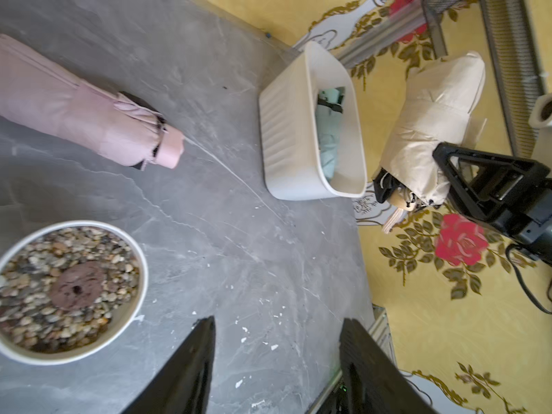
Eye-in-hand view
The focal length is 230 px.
> In this image, is the white storage box near [295, 180] less than 10 centimeters from the tips of the fingers? Write 1 for yes and 0 for no.
0
